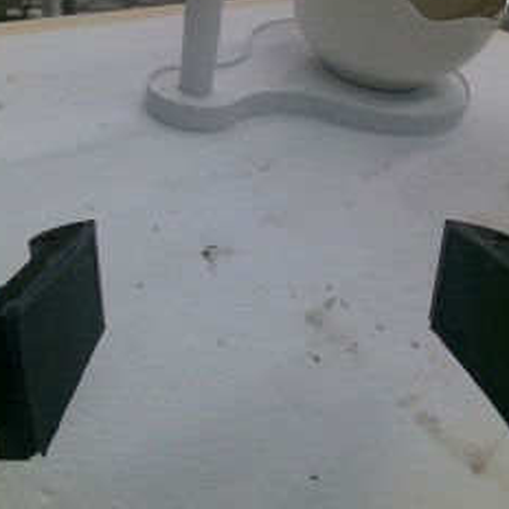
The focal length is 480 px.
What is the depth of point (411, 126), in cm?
30.5
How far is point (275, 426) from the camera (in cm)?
14.9
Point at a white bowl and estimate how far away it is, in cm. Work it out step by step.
Pixel: (396, 34)
Opposite edges: (303, 36), (490, 36)
Size in pixels = 490 - 303 = 187 px
Actual size: about 11.3 cm
Depth = focal length * actual size / size in pixels = 480 * 11.3 / 187 = 29.0 cm
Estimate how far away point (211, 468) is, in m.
0.14
